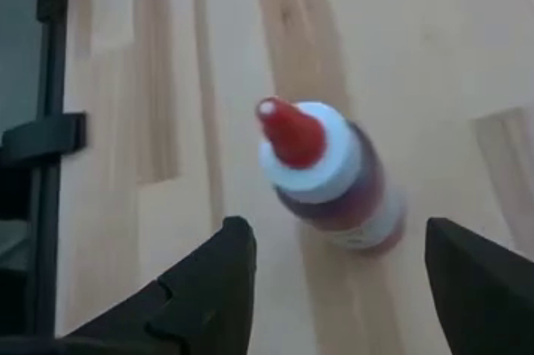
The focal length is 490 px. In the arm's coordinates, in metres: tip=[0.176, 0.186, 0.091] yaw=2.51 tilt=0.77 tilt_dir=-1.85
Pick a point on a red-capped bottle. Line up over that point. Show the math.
Red-capped bottle: pixel (327, 176)
Spot straight below the gripper: (400, 278)
Error right in the image ≈ -0.010 m
Error up in the image ≈ 0.022 m
Image right, in the arm's axes = (cos(yaw), sin(yaw)) = (cos(2.51), sin(2.51)) = (-0.807, 0.590)
Image up, in the arm's axes = (-sin(yaw), cos(yaw)) = (-0.590, -0.807)
Move = error right × image right + error up × image up = -0.010 × (-0.807, 0.590) + 0.022 × (-0.590, -0.807) = (-0.005, -0.024) m
Target = tip + move = (0.176, 0.186) + (-0.005, -0.024) = (0.171, 0.162) m
Distance to move = √((-0.005)² + (-0.024)²) = 0.025 m
Lined up already (within 0.02 m)? 0.025 ≥ 0.02, so no
